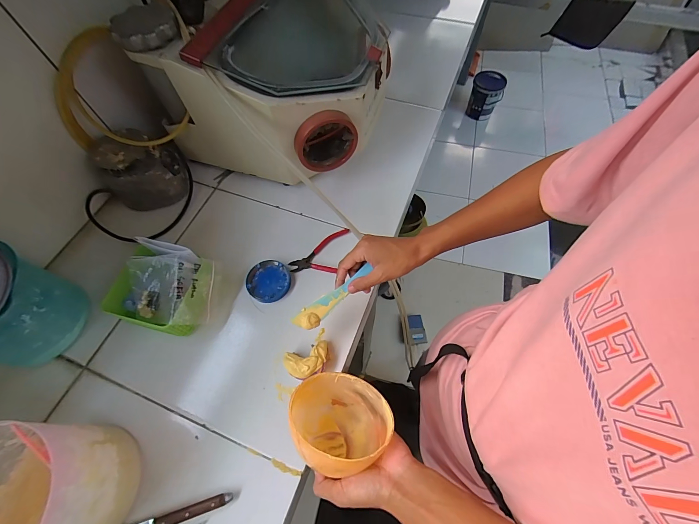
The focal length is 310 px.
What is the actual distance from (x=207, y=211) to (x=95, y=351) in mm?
318

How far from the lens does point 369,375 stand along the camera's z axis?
4.088ft

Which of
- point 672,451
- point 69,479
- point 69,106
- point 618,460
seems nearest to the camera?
point 672,451

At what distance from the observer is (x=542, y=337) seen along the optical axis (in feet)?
0.922

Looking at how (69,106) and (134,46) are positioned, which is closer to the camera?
(134,46)

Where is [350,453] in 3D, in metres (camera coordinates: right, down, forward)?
(0.001, 0.248, 0.399)

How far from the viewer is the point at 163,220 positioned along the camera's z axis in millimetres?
649

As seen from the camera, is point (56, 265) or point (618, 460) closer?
point (618, 460)

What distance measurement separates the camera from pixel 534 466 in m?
0.263

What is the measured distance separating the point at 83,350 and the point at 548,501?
673mm

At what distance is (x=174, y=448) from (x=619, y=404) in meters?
0.532

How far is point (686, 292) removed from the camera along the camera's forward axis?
171 millimetres

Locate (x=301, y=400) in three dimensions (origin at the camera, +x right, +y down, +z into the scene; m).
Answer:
(-0.062, 0.178, 0.397)

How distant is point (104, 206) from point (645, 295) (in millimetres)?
829

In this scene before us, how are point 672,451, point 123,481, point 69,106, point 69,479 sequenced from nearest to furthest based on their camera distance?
point 672,451, point 69,479, point 123,481, point 69,106

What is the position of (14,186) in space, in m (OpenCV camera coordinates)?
(-0.616, -0.139, 0.567)

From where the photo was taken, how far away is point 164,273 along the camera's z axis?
495mm

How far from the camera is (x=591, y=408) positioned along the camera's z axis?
8.62 inches

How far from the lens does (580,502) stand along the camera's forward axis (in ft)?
0.729

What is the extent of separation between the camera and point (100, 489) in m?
0.366

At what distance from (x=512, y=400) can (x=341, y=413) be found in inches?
8.87

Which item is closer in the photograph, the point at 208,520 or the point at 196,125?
the point at 208,520

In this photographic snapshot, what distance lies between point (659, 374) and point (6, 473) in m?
0.694
